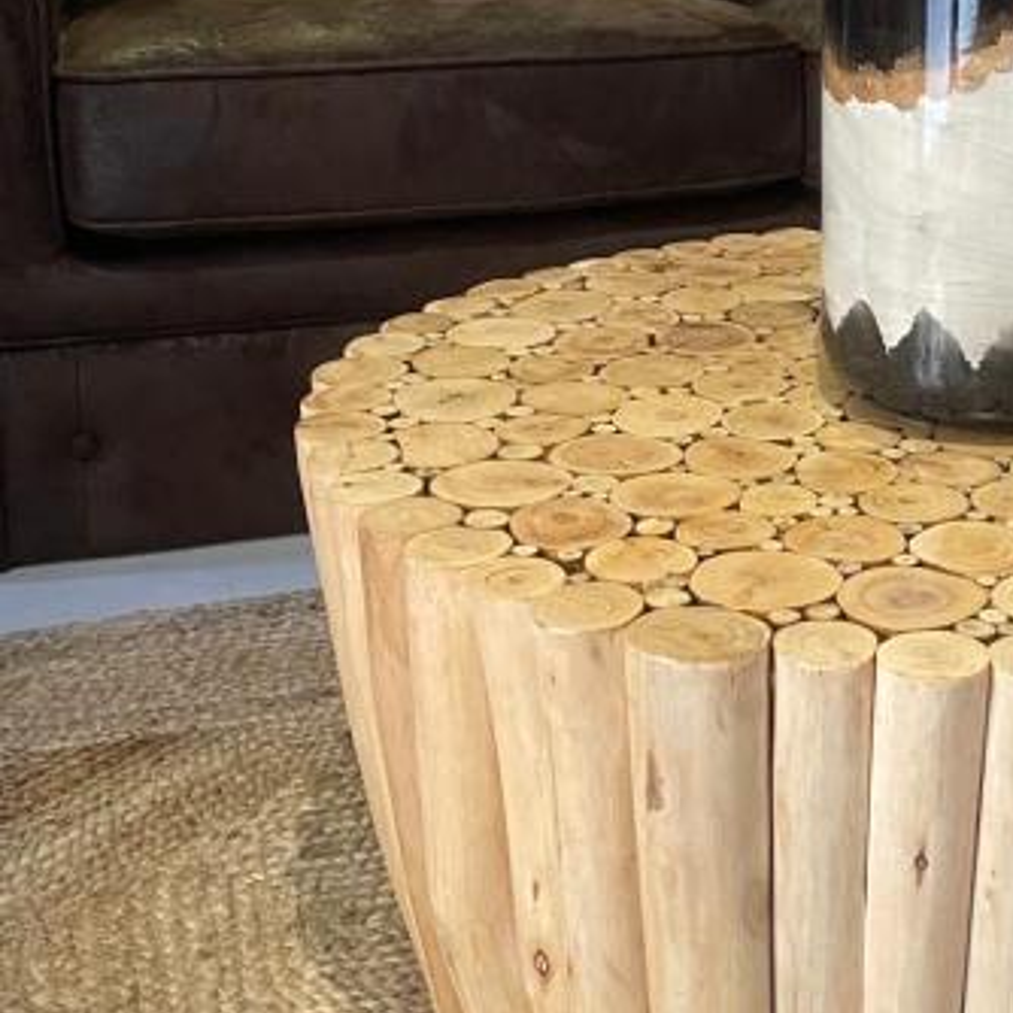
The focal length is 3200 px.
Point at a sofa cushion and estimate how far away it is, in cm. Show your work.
Pixel: (413, 101)
Opposite edges: (56, 113), (802, 89)
Size in the image = sqrt((802 - 56)**2 + (113 - 89)**2) = 746 px
Actual size ~ 63.9 cm
Distance = focal length * actual size / size in the image = 3200 * 63.9 / 746 = 274.1 cm
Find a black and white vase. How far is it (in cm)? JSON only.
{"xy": [999, 107], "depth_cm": 180.3}
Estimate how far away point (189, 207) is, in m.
2.648
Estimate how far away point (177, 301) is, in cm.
267.0
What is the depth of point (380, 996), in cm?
200.9
